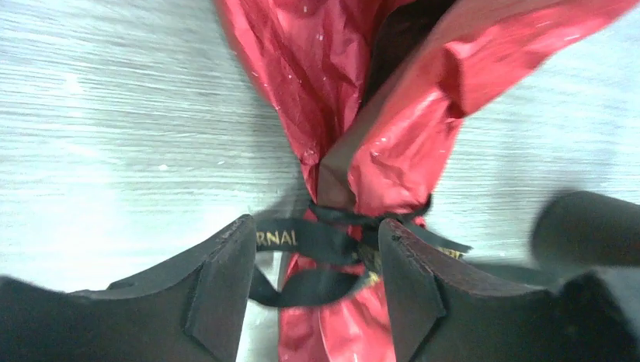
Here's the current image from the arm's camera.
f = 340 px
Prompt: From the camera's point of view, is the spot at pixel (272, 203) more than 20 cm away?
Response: Yes

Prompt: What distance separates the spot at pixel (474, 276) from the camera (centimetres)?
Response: 8.0 cm

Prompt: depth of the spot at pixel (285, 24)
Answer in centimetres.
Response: 20.9 cm

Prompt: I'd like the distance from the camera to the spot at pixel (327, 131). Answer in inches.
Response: 8.4 in

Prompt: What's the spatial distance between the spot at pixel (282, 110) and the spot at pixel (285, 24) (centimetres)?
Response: 5.6 cm

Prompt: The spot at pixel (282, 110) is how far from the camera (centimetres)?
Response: 20.0 cm

